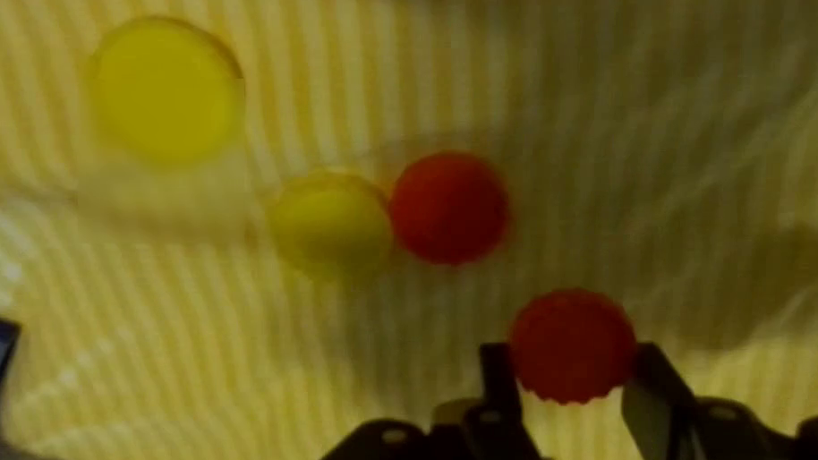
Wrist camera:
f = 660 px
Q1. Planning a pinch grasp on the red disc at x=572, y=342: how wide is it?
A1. about 3 cm

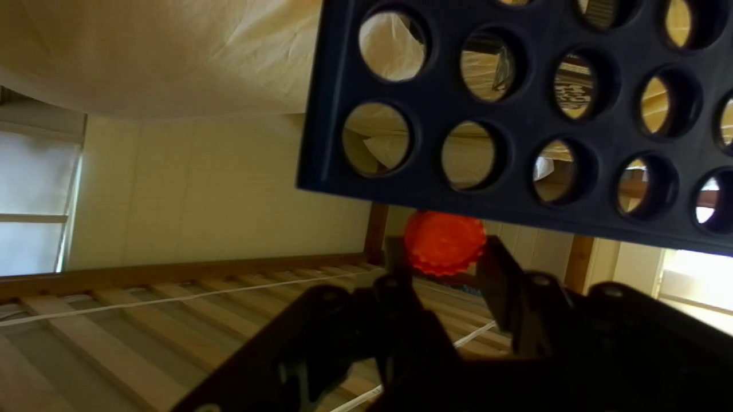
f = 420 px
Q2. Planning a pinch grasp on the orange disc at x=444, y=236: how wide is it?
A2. about 3 cm

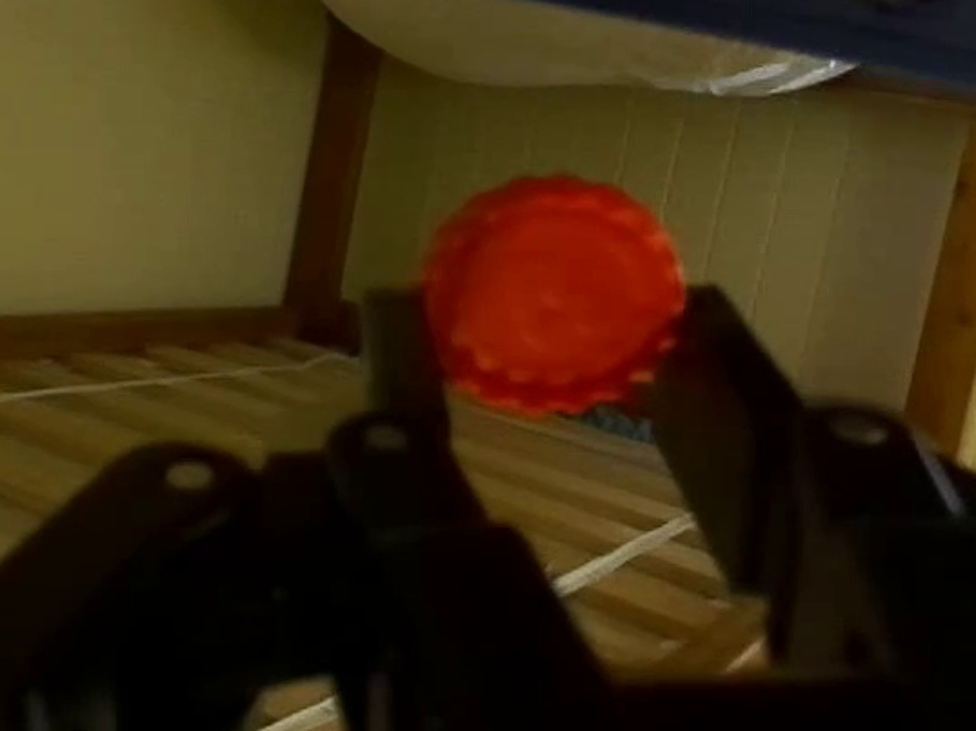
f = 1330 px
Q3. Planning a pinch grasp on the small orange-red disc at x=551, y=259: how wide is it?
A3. about 3 cm

